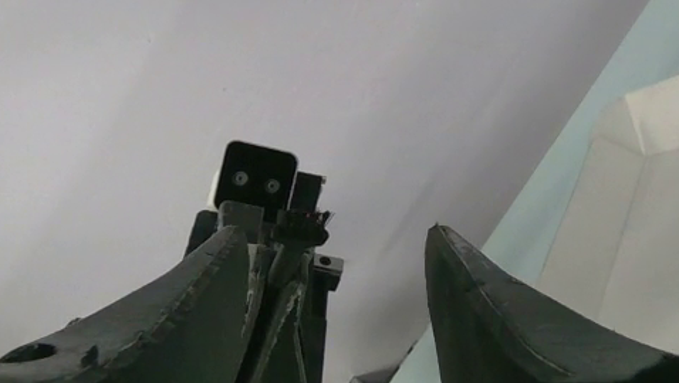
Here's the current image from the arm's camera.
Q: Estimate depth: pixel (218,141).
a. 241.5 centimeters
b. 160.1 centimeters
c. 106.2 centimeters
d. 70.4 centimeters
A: d
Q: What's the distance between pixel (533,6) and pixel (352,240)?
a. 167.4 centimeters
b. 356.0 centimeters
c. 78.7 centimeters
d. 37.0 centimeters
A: d
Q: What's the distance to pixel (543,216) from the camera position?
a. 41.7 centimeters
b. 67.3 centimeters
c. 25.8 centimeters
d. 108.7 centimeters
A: b
